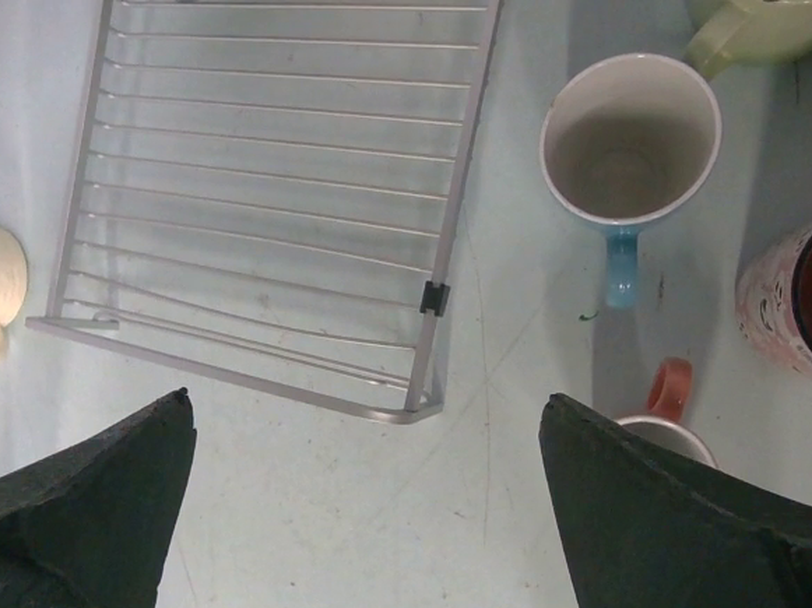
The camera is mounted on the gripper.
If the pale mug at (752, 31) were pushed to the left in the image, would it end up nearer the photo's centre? yes
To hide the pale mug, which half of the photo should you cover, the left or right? right
